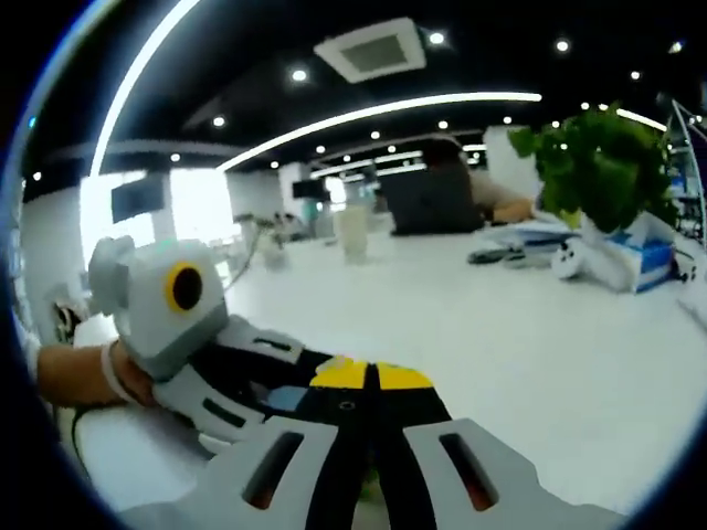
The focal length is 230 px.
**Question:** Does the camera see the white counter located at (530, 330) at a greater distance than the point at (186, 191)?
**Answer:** Nope

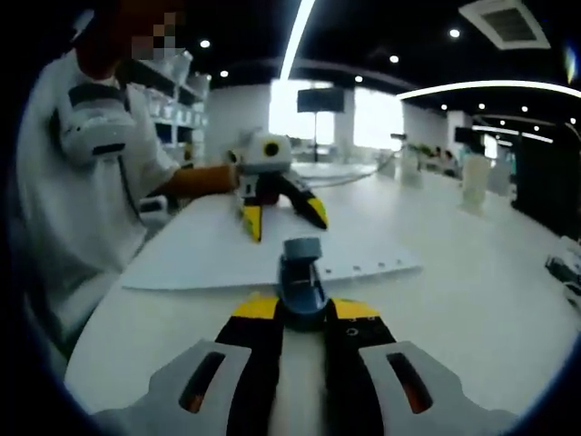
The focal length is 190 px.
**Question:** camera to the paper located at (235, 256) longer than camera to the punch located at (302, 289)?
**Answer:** Yep

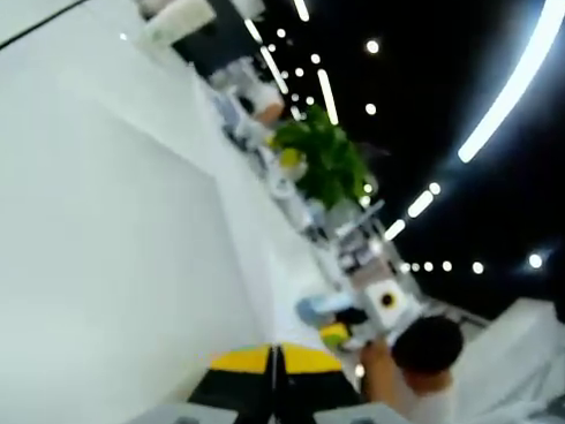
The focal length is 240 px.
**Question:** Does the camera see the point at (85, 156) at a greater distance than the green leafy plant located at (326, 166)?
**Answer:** Nope

